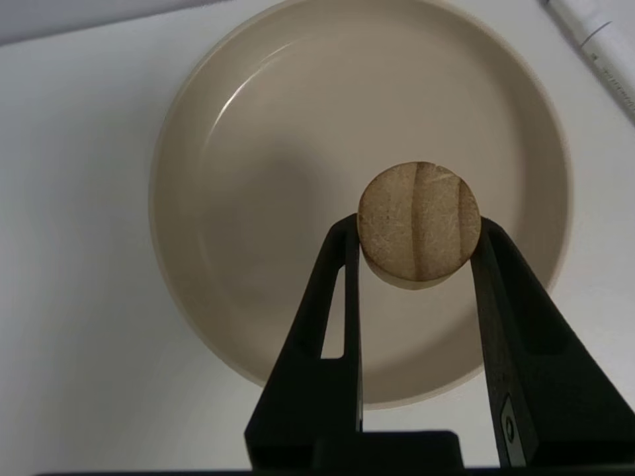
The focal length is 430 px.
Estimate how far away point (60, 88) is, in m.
0.266
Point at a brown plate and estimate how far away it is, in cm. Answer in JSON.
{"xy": [241, 133], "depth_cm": 24.5}
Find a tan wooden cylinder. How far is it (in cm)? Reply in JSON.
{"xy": [419, 221], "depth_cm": 10.7}
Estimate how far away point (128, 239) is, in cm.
25.7
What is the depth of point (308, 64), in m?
0.238
